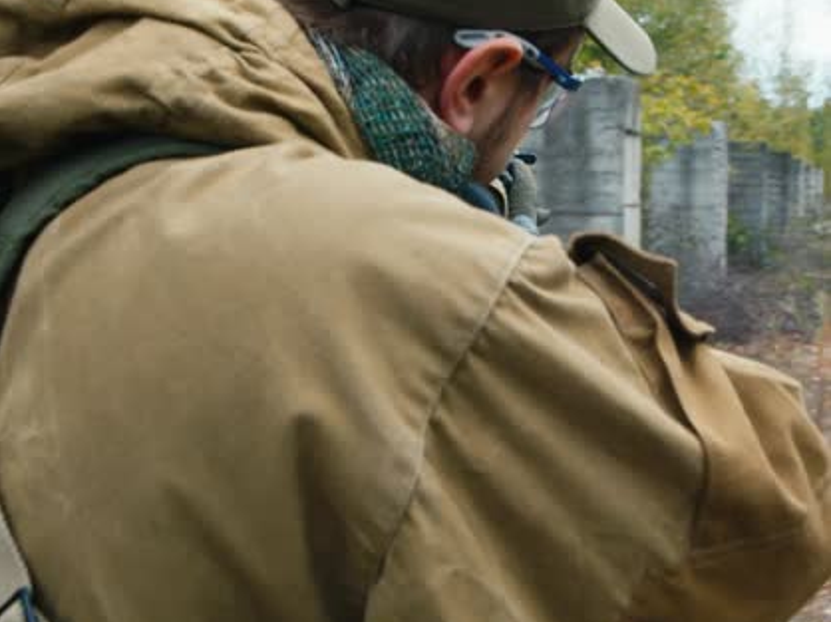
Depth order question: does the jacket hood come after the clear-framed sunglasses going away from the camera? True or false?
False.
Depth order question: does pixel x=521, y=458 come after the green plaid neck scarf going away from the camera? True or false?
False.
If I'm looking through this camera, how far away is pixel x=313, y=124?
48.5 inches.
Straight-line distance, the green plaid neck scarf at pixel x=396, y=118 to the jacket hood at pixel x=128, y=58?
8.0 inches.
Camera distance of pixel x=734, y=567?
44.9 inches.
